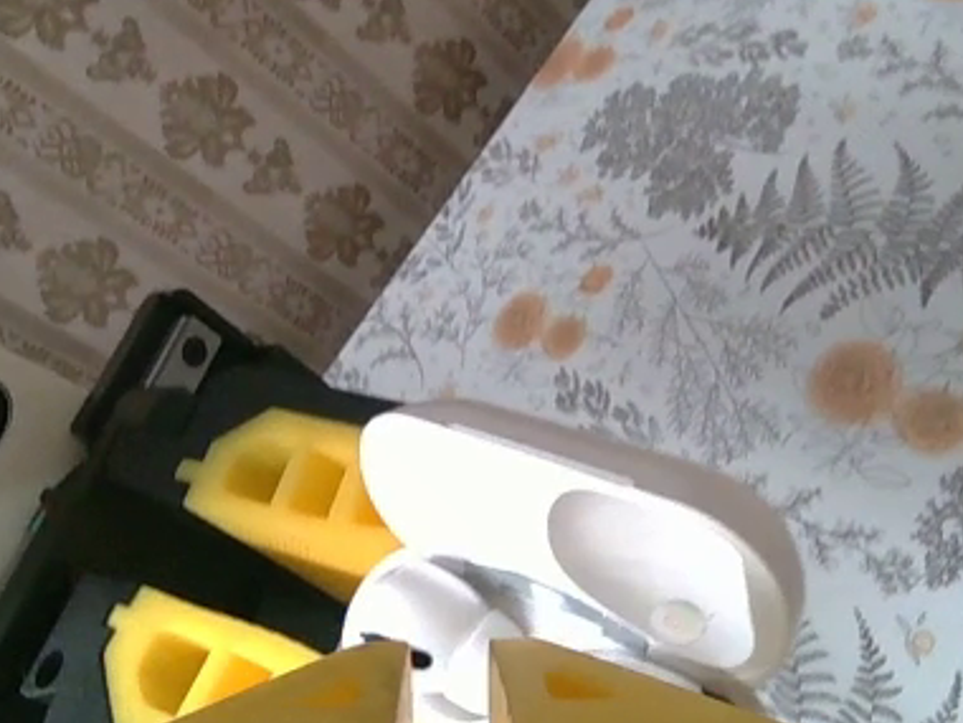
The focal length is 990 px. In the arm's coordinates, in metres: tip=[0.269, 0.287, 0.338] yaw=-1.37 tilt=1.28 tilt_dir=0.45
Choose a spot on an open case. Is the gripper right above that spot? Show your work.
Open case: at (596, 549)
Going straight down, the gripper lands: below the image
Gap right in the image ≈ 0.009 m
Gap up in the image ≈ 0.018 m
Image right, in the arm's axes = (cos(yaw), sin(yaw)) = (cos(-1.37), sin(-1.37)) = (0.199, -0.980)
Image up, in the arm's axes = (-sin(yaw), cos(yaw)) = (0.980, 0.199)
Move = gap right * image right + gap up * image up = 0.009 * (0.199, -0.980) + 0.018 * (0.980, 0.199) = (0.019, -0.005) m
New position = tip + move = (0.269, 0.287) + (0.019, -0.005) = (0.288, 0.282) m
Length of the move = sqrt(0.019^2 + (-0.005)^2) = 0.01965 m
Lined up (within 0.02 m)? 0.01965 < 0.02, so yes
